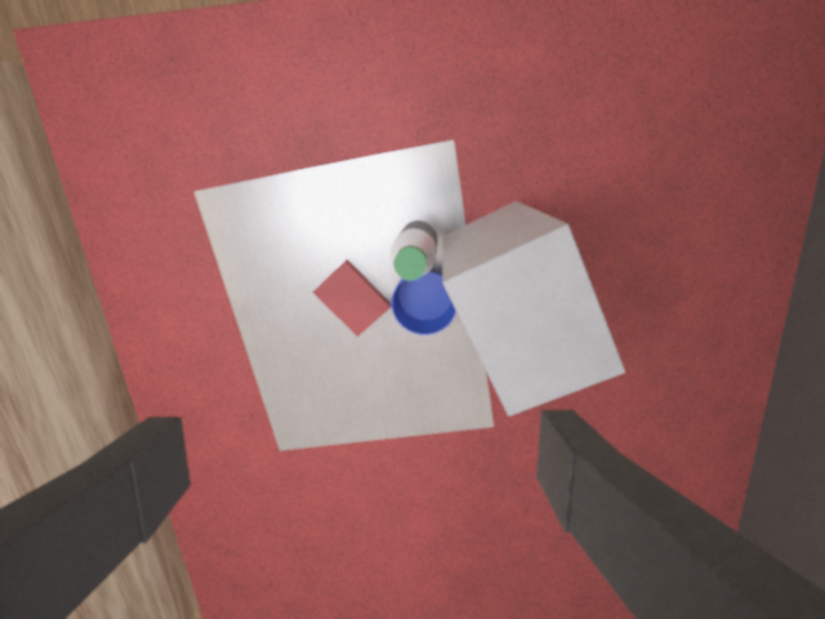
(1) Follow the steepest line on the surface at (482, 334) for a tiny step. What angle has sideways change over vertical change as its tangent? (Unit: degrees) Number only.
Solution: 90
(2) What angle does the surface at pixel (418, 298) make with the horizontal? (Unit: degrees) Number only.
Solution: 0
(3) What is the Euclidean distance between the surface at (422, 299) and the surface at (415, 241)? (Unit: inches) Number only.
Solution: 5.9
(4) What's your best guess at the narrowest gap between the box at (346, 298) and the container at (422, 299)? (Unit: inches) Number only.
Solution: 0.3
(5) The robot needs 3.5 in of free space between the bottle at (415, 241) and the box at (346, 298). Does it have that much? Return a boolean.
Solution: false
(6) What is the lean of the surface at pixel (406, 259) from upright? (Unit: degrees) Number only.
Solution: 90
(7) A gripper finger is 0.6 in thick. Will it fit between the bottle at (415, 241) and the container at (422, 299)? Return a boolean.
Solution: false
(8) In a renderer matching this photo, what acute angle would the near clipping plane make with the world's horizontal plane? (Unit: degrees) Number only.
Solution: 19
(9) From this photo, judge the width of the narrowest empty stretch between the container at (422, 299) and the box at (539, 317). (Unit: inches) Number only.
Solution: 0.5
